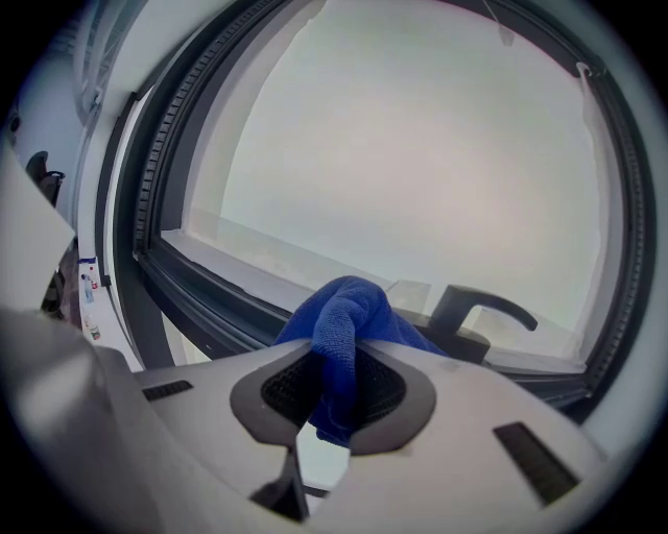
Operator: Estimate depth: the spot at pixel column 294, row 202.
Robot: Approx. 16.2 cm
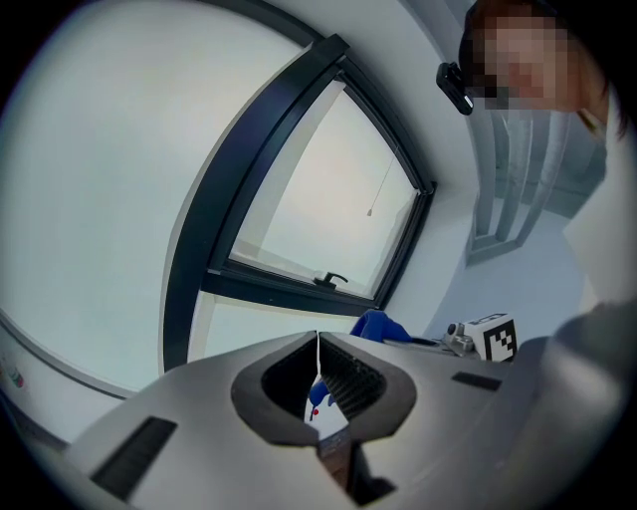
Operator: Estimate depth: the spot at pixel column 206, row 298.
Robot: Approx. 39.9 cm
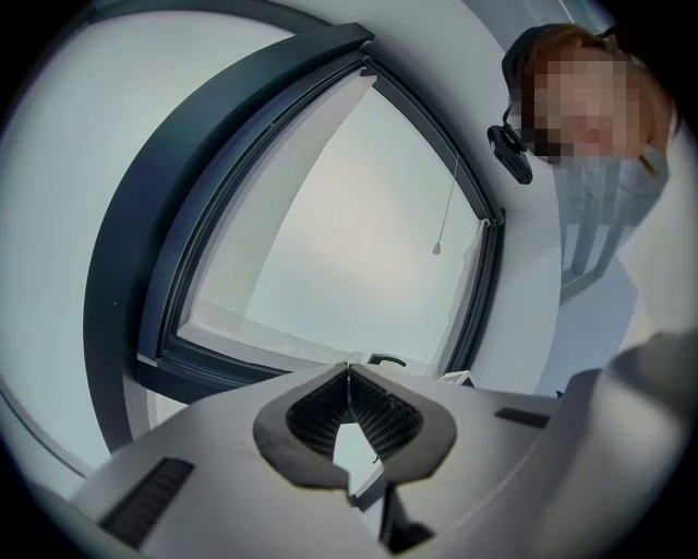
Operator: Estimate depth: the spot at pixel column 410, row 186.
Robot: Approx. 39.6 cm
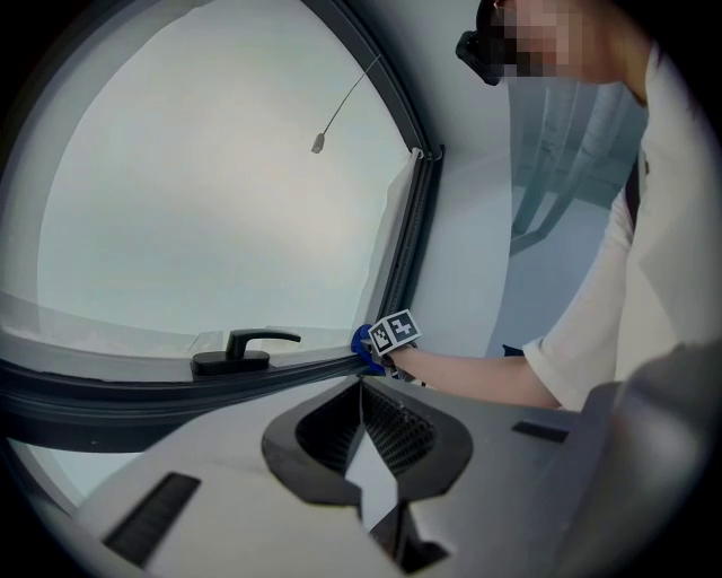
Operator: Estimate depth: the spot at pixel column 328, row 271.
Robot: Approx. 36.7 cm
